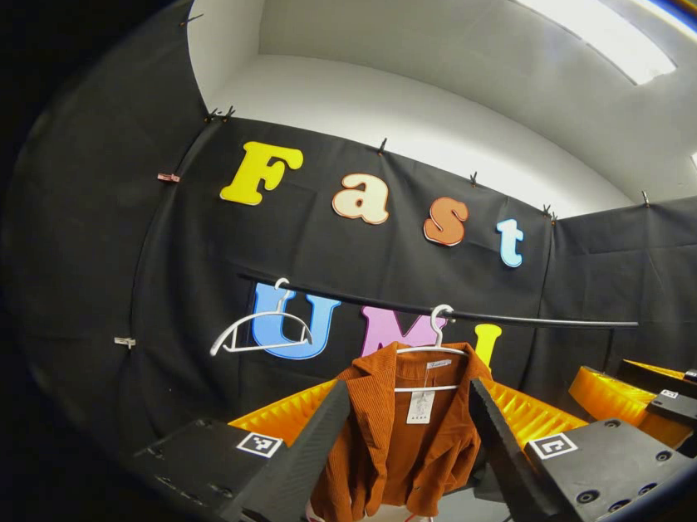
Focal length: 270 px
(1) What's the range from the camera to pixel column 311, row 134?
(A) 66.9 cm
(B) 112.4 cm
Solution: (B) 112.4 cm
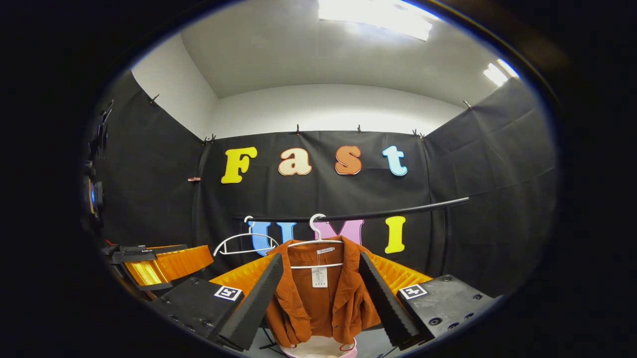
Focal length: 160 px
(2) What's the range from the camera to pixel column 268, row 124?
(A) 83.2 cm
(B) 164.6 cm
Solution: (B) 164.6 cm
